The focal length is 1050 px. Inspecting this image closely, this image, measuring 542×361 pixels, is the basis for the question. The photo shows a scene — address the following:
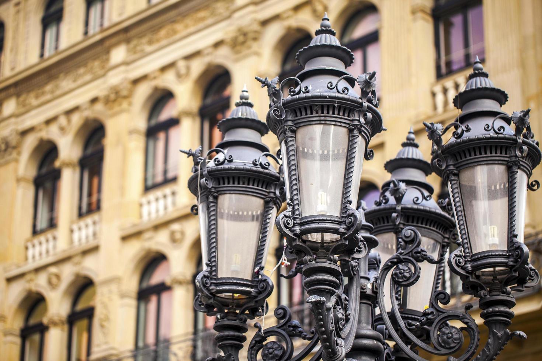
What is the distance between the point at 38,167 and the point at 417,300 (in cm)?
1840

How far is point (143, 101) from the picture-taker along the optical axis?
2198 cm

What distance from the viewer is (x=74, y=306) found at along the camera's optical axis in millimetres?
22125

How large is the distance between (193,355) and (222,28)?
6562 mm

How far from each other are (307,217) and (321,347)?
674mm

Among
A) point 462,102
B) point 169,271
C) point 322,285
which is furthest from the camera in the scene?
point 169,271

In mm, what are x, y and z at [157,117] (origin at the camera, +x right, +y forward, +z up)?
(-2397, 22109, 1332)

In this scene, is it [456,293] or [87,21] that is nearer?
[456,293]

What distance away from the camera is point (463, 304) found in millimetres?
14219

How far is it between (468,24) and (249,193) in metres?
11.5

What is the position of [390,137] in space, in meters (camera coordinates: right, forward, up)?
(1.94, 17.09, 0.69)

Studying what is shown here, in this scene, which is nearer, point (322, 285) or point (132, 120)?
point (322, 285)

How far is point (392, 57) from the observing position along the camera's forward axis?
1764 cm

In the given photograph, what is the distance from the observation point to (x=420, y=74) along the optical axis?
680 inches

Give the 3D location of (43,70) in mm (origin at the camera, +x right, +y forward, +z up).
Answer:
(-5329, 24562, 2576)

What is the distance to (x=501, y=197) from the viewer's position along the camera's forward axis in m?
5.93

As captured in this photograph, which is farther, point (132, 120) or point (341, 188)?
point (132, 120)

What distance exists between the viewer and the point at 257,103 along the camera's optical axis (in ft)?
64.1

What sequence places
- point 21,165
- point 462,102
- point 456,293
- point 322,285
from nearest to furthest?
point 322,285
point 462,102
point 456,293
point 21,165

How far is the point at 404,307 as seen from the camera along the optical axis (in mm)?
7020

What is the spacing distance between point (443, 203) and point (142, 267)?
1439 cm

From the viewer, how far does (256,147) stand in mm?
6918

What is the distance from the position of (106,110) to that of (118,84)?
0.68 meters
